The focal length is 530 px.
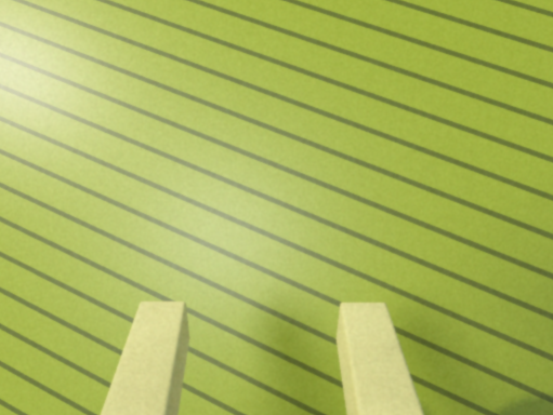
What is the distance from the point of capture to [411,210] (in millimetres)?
171

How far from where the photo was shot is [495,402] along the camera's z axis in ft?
0.528

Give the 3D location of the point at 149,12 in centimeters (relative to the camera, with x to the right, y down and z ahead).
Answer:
(-4.7, -7.2, 19.3)

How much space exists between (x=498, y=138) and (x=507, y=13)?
4.2 centimetres

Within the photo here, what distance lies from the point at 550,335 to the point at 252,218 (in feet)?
0.320

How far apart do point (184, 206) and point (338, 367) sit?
0.073 meters

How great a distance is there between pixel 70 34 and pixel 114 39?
0.018 meters

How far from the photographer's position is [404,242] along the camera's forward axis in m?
0.170

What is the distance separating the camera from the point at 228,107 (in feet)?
0.605

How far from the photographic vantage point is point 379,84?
0.581ft

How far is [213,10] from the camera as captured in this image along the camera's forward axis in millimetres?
189

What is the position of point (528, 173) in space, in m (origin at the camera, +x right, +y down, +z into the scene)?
(0.079, -0.011, 0.167)

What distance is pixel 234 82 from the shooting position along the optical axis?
7.28 inches

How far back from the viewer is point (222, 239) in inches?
7.06

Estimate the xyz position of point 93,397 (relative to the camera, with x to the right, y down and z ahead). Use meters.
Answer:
(-0.062, 0.064, 0.180)

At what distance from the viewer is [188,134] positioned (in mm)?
185

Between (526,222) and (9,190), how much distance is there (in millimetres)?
178

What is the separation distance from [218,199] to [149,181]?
2.6 centimetres
